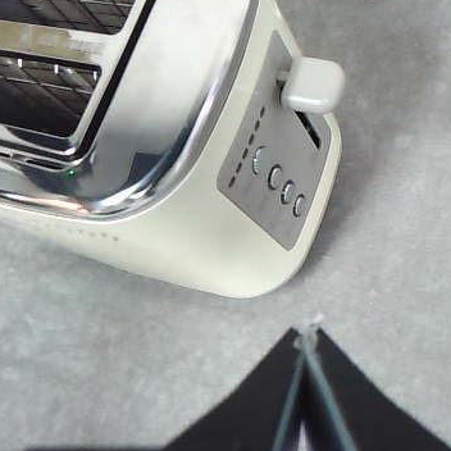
Your fingertips get to the toaster if you move the hand 13.5 cm left, 5.3 cm up and 18.9 cm forward.
The gripper's remaining advance to be level with the button is 20.9 cm.
The off-center distance of the button from the gripper centerline is 1.4 cm left.
